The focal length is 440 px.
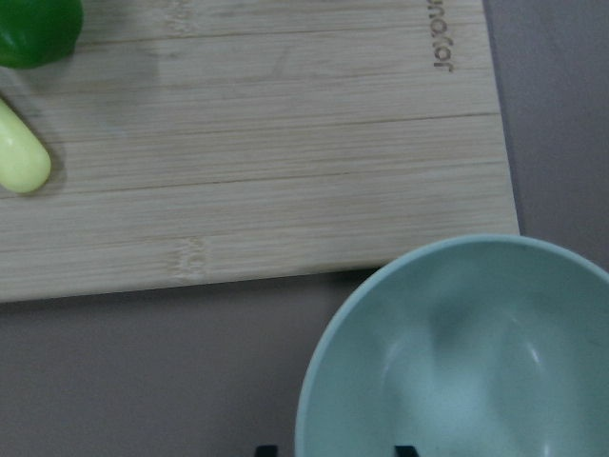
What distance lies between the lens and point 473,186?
200 millimetres

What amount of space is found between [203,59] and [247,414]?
159 mm

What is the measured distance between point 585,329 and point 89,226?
0.210 metres

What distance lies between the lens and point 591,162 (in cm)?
21.4

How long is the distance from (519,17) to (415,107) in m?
0.080

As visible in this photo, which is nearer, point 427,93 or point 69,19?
point 69,19

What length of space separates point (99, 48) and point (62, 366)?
141 mm

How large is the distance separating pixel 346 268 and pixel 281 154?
0.190ft

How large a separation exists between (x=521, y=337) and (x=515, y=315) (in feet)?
0.036

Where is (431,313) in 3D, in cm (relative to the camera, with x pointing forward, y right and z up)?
(19.5, 5.6, -3.6)

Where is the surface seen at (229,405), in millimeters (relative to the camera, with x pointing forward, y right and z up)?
(191, -32, -75)

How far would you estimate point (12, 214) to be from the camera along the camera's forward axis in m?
0.185

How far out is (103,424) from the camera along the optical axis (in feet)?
0.613

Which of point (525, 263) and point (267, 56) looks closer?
point (525, 263)

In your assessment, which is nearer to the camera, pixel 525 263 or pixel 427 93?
pixel 525 263

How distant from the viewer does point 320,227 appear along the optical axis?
19.3cm

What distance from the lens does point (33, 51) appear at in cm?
16.7

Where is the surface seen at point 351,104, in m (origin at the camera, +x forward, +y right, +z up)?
(0.202, 0.021, 0.058)

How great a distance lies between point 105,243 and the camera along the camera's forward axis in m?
0.186

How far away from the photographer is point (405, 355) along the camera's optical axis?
198 millimetres

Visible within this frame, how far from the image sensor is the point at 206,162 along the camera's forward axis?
194 mm
